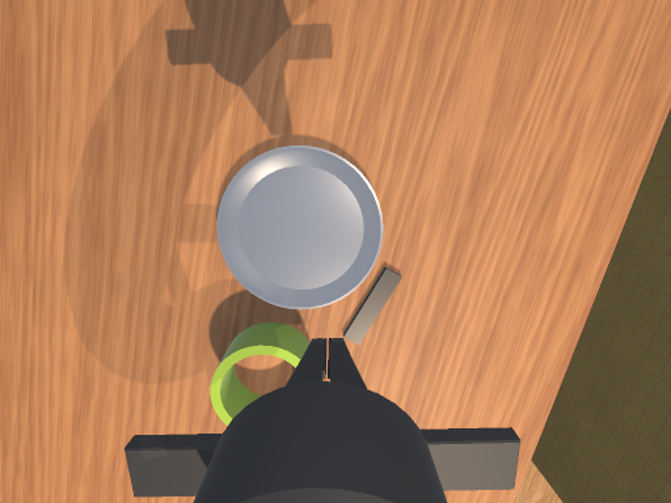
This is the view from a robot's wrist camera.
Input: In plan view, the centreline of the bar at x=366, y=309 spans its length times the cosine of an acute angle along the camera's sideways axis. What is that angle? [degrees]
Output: 60°
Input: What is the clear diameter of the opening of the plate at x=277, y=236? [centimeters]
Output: 15 centimetres
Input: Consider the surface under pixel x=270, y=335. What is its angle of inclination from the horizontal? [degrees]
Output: 90°
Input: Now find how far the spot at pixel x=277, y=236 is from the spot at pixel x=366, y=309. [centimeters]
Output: 11 centimetres
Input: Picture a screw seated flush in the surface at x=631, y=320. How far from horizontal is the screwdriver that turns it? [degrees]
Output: 0°
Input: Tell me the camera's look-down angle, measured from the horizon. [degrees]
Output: 78°
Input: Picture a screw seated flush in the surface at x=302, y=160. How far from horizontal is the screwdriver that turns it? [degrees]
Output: 61°
